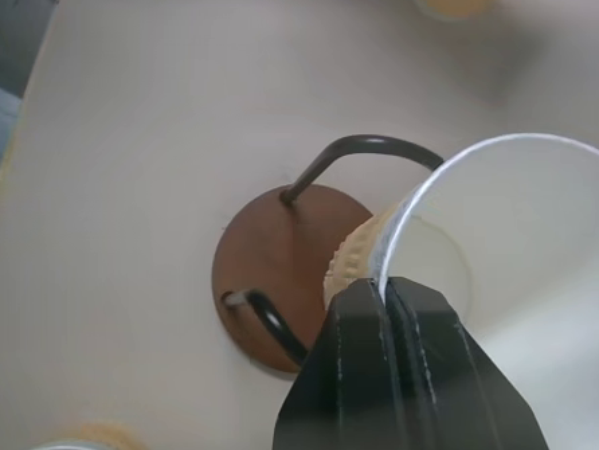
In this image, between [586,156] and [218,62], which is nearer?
[586,156]

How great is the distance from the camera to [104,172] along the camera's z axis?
11.31 inches

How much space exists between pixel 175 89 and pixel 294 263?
117 mm

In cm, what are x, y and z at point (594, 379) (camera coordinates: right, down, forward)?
(6.5, 3.4, 11.1)

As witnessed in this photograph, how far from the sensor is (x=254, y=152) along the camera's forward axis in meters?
0.304

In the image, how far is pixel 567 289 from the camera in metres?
0.133

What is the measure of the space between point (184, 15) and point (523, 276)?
242 mm

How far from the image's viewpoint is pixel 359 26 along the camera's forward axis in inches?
12.85

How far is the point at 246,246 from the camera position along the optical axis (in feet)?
0.959

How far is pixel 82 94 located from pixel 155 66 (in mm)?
41

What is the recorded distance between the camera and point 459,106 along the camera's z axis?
1.100 ft

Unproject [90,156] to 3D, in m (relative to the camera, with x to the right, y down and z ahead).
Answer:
(-0.110, -0.036, 0.287)

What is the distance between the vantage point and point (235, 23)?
31.2cm

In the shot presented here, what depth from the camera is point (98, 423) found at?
27.1cm

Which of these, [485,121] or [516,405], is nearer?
[516,405]

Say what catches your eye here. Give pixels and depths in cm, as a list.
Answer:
- holder (271,278): 29.3 cm

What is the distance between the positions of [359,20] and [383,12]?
17 mm
